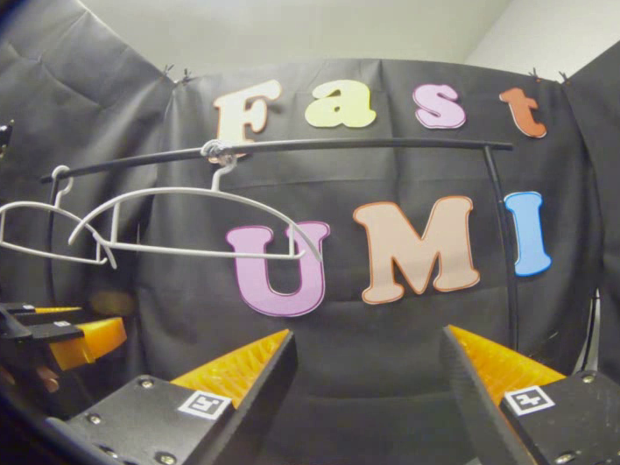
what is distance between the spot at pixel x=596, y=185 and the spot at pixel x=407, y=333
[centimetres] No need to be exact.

Approximately 95 centimeters

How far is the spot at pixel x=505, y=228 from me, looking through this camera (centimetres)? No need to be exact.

Approximately 37 centimeters

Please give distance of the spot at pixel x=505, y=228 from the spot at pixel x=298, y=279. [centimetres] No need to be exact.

Approximately 53 centimeters

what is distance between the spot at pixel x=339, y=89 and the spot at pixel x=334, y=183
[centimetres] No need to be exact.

Approximately 42 centimeters

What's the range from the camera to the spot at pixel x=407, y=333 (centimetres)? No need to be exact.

Approximately 66 centimeters

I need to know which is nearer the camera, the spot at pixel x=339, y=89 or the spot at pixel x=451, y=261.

The spot at pixel x=451, y=261

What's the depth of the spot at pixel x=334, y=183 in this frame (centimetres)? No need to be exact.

Approximately 76 centimeters

